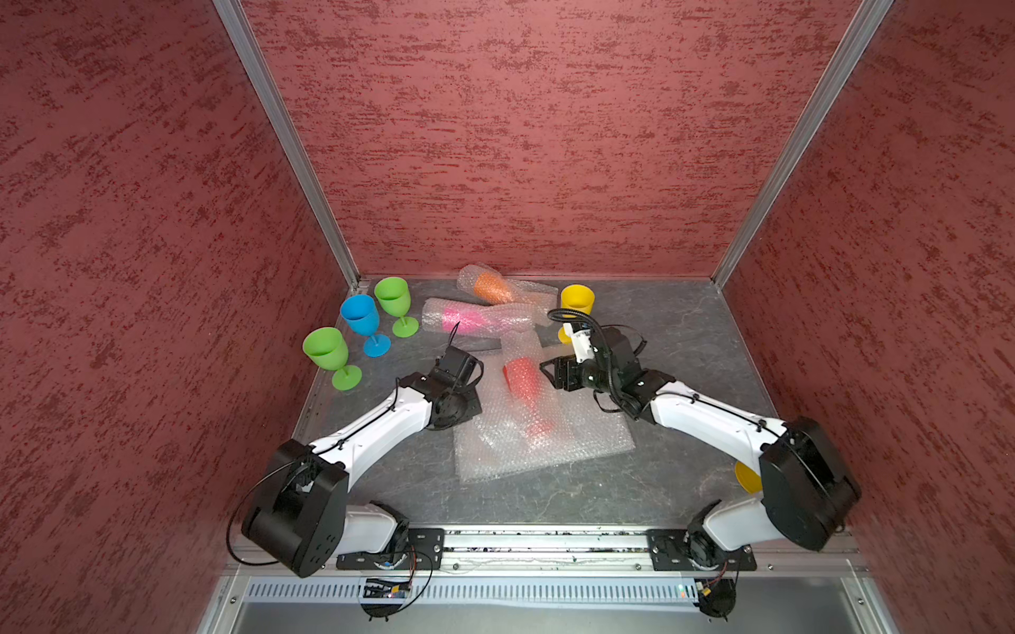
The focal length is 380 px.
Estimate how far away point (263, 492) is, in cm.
43.4
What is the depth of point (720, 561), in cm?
69.3
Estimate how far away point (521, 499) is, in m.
0.822
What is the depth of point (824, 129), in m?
0.854
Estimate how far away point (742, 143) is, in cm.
92.5
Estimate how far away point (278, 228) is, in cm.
88.5
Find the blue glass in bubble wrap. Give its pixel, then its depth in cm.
(357, 310), 99.4 cm
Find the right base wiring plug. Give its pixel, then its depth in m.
(714, 595), 0.722 m
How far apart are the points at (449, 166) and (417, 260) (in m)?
0.359
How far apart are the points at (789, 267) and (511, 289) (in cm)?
71.2
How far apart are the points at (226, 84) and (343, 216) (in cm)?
39.7
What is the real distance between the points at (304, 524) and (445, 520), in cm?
43.1
